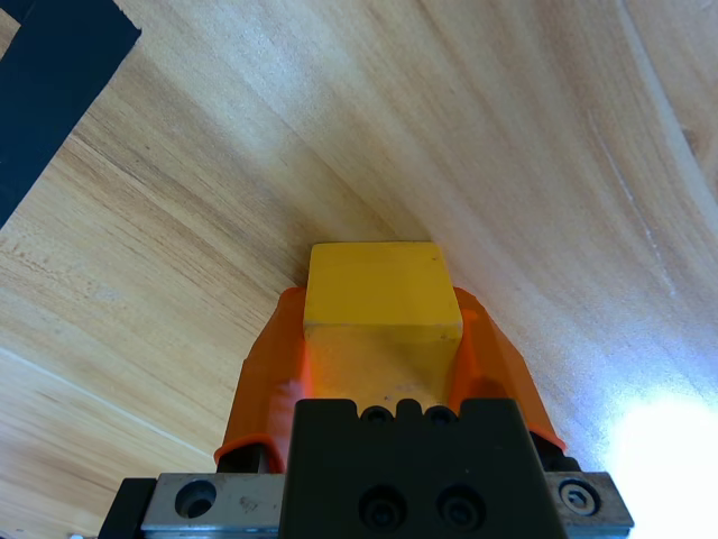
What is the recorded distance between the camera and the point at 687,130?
117 mm

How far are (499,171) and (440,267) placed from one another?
0.032 m

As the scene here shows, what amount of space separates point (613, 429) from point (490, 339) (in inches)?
4.81

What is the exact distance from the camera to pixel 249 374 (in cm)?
10.8

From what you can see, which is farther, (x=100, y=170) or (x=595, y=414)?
(x=595, y=414)

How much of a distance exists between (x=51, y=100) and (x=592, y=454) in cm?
24.8

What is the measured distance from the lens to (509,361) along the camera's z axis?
11.0cm

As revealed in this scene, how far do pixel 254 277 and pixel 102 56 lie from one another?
0.072m

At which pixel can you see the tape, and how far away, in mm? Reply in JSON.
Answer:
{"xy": [51, 84], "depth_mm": 110}

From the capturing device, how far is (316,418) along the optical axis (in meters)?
0.082

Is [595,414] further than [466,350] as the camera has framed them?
Yes

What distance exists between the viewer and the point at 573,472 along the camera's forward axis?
8.2cm

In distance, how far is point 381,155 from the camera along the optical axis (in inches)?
4.78

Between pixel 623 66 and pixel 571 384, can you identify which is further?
pixel 571 384

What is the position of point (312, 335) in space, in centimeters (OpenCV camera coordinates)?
(-1.2, 1.5, 11.8)

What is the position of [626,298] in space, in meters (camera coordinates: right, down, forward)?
(0.093, 0.007, 0.151)

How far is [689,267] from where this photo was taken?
0.471 ft

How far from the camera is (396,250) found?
135mm

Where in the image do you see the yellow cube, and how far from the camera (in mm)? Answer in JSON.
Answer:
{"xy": [381, 309], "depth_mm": 119}
